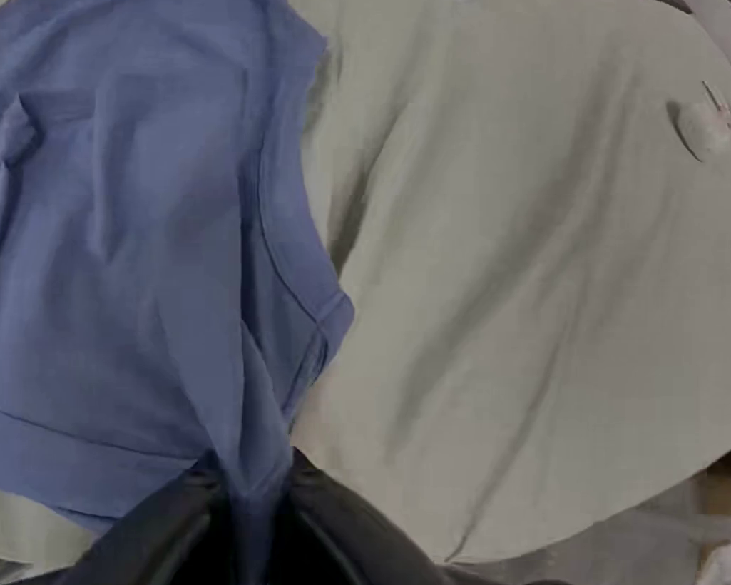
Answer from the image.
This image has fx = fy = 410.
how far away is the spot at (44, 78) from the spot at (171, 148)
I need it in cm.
It comes to 11.2 cm.
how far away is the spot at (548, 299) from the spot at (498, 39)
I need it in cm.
It comes to 18.8 cm.
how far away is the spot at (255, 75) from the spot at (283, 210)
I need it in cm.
It comes to 8.3 cm.
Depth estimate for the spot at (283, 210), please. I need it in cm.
It's roughly 17.8 cm from the lens.
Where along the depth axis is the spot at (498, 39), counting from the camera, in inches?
Its depth is about 9.8 in.
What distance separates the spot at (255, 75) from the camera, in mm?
Depth: 192 mm.
